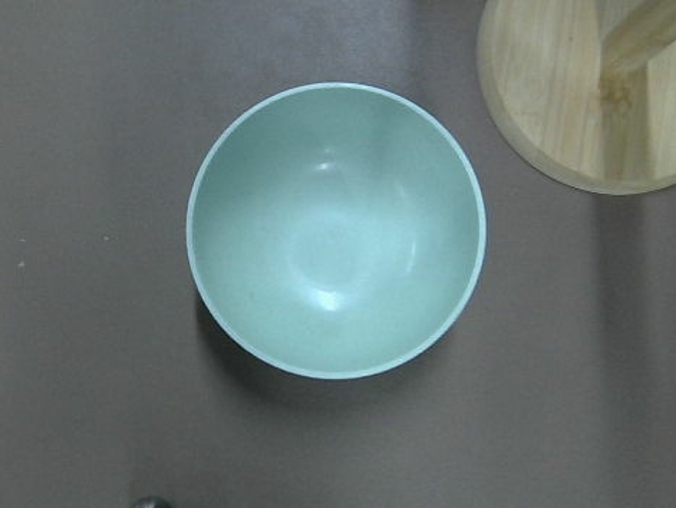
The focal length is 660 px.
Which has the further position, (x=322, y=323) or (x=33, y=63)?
(x=33, y=63)

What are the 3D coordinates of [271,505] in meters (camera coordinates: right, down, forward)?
(-0.034, 0.130, 0.340)

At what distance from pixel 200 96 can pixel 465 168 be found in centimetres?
15.2

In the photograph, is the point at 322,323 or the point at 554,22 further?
the point at 554,22

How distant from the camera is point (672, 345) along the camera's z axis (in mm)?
355

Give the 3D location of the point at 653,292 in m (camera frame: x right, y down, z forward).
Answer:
(0.167, 0.020, 0.357)

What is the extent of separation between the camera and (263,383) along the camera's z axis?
1.136 feet

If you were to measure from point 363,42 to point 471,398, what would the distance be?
0.200m

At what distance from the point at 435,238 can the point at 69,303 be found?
194mm

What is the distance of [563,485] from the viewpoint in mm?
346

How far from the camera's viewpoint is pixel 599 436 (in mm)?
349

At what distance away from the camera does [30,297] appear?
13.65 inches

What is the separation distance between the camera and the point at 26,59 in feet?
1.177

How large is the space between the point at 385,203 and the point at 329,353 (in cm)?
8.6

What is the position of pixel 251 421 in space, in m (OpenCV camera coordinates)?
(-0.045, 0.087, 0.344)

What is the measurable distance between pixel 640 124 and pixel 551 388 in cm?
14.6

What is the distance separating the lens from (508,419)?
0.349 meters

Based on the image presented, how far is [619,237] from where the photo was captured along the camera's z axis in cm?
35.9

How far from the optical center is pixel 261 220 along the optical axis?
0.342 metres

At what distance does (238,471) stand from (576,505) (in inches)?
6.89
